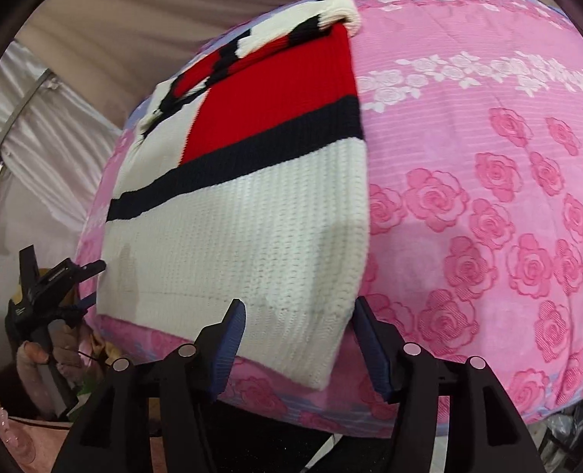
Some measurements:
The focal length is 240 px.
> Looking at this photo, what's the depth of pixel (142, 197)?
Roughly 0.27m.
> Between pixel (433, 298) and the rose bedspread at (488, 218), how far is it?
Roughly 0.06m.
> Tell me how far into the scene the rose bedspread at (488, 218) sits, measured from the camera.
Roughly 0.10m.
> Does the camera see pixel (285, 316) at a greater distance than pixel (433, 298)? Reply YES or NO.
YES.
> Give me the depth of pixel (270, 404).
Roughly 0.12m.
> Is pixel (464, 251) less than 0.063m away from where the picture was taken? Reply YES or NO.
NO.
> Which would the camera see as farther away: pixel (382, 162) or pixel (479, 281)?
Pixel (382, 162).
